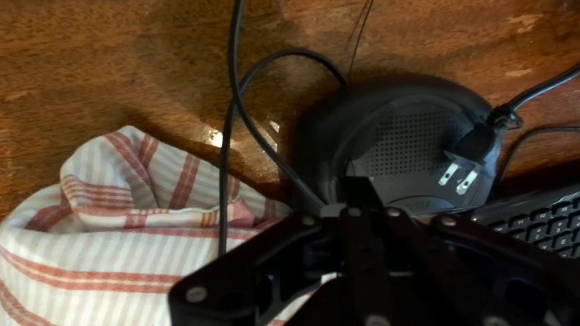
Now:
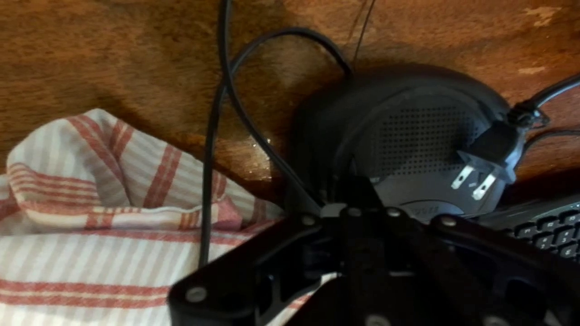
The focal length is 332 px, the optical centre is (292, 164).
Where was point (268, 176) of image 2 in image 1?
[277, 179]
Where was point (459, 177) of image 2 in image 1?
[446, 175]
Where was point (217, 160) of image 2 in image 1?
[231, 166]
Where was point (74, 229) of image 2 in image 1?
[115, 228]
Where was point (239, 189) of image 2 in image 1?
[251, 191]
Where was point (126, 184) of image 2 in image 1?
[154, 189]
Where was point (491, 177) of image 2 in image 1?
[473, 174]
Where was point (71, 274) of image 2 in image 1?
[115, 265]
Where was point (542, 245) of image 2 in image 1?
[536, 235]
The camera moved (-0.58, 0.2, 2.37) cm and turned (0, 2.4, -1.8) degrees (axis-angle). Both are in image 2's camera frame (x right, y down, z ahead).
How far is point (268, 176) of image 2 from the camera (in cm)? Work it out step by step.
Same point in image 1: (277, 179)
Lens distortion: small
Corrected for the turn = (277, 179) rotated by (0, -2.4, 1.8) degrees = (263, 178)
Parallax in x = 263 - 268 = -5 px, too small to triangulate
Depth by eye ≈ 21.4 cm
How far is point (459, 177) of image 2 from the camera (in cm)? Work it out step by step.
Same point in image 1: (446, 175)
Lens distortion: small
Corrected for the turn = (446, 175) rotated by (0, -2.4, 1.8) degrees = (429, 179)
Parallax in x = 429 - 459 = -30 px
Pixels from centre = 429 - 292 = 137 px
Depth = (focal length * move right - pixels from centre * move ahead) / parallax = (332 * (-0.58) - 137 * 2.37) / (-30) = (-192.56 - 324.69) / (-30) = -517.25 / (-30) = 17.2 cm
